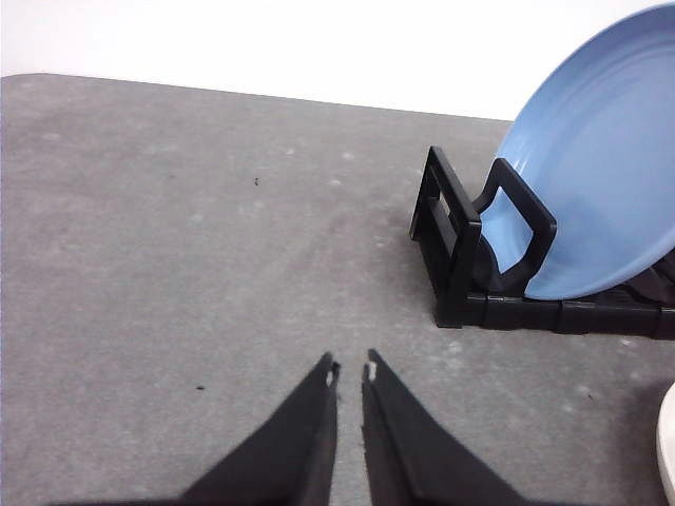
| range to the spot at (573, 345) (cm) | 31.7 |
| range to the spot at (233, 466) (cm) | 7.6 |
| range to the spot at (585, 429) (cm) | 25.9 |
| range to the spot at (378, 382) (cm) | 10.8 |
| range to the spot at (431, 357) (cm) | 29.0 |
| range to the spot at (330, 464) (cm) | 10.6 |
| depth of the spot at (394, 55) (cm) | 67.1 |
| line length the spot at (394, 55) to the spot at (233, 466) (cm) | 67.6 |
